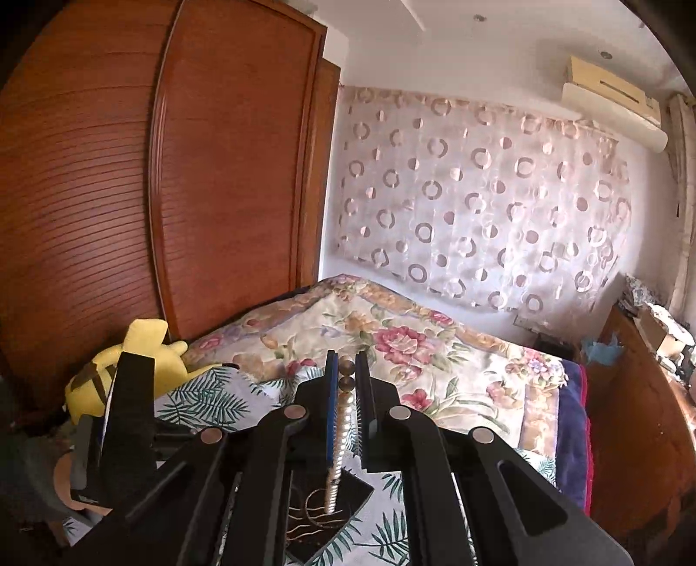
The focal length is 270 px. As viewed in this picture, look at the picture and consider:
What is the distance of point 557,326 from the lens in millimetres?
1502

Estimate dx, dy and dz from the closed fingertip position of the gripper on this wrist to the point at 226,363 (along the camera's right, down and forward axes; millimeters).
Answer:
(-379, 182, 638)

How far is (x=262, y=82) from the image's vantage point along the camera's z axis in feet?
2.527

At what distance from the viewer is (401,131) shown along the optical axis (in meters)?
1.708

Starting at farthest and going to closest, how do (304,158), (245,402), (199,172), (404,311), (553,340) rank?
(553,340) → (404,311) → (304,158) → (199,172) → (245,402)

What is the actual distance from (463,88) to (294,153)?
1378 millimetres

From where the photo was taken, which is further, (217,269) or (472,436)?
(217,269)

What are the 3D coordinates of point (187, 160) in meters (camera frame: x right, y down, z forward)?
(-0.525, -0.441, 0.691)

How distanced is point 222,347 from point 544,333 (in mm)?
2019

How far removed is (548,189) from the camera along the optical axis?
1.297 meters

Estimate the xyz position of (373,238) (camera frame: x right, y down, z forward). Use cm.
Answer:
(21.8, -44.8, 214.2)

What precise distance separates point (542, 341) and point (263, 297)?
1942 millimetres

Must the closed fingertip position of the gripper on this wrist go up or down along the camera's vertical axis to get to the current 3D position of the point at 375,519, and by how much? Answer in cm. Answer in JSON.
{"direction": "down", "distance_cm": 25.1}

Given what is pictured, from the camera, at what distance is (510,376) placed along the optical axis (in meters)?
0.926

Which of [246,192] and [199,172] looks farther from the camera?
[246,192]

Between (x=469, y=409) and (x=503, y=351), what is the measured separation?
0.450m

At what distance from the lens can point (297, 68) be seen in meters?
0.862

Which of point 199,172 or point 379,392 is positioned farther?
point 199,172

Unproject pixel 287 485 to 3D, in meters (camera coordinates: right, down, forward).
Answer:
(-0.015, 0.047, 0.053)

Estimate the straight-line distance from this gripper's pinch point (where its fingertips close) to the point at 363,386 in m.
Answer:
0.035

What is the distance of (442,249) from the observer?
1866 millimetres

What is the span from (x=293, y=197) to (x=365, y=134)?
1114 millimetres

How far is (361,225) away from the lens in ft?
7.072

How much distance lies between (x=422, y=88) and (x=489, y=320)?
6.017 ft

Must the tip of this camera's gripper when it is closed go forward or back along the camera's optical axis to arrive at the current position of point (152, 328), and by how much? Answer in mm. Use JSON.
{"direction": "forward", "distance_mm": 412}

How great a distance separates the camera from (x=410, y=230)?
1.949 m

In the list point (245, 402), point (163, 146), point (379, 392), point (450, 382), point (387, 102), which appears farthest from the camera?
point (387, 102)
